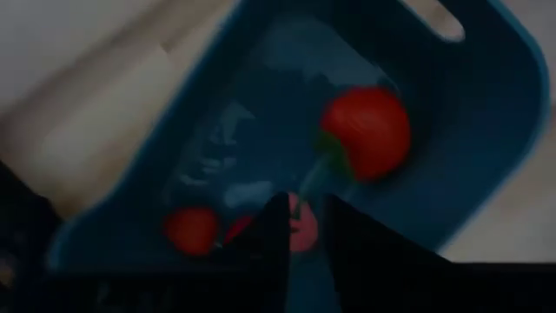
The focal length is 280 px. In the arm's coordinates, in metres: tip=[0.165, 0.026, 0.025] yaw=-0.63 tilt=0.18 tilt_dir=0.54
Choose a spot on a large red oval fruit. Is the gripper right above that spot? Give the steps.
Large red oval fruit: pixel (366, 121)
Where the gripper would land: (295, 183)
Offset right in the picture ≈ 0.025 m
Offset up in the picture ≈ 0.034 m
Picture right, in the arm's axes = (cos(yaw), sin(yaw)) = (cos(-0.63), sin(-0.63)) = (0.808, -0.589)
Picture up, in the arm's axes = (-sin(yaw), cos(yaw)) = (0.589, 0.808)
Move = offset right * picture right + offset up * picture up = 0.025 * (0.808, -0.589) + 0.034 * (0.589, 0.808) = (0.040, 0.013) m
Target = tip + move = (0.165, 0.026) + (0.040, 0.013) = (0.205, 0.039) m
Length of the move = sqrt(0.040^2 + 0.013^2) = 0.042 m
Lined up (within 0.02 m)? 0.042 >= 0.02, so no
